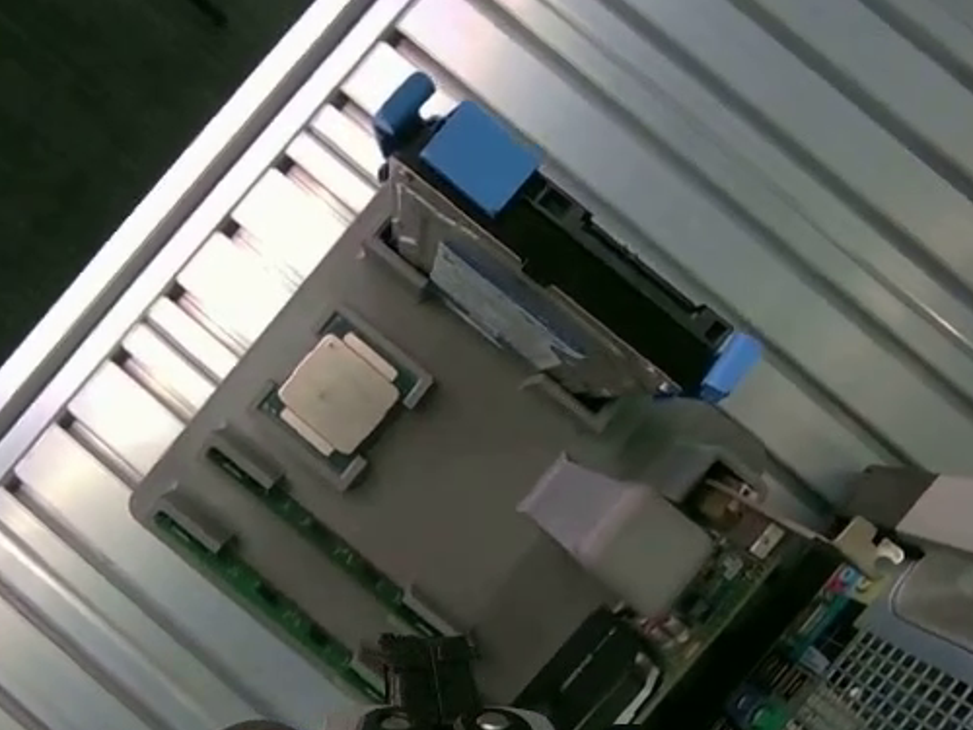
Prompt: Panning which way, right or left, would be sensible if you want the ram centred in the shot?
Response: left

Prompt: If this photo were cropped to just its right half, would most of the square silver processor chip near (337, 392) survive the crop?
Response: no

Prompt: Does dragging the ram rightward take it away from the middle of the image?
Response: no

Prompt: If this photo were turned upside down, which would then appear lower in it: the ram or the square silver processor chip near (337, 392)?
Response: the square silver processor chip

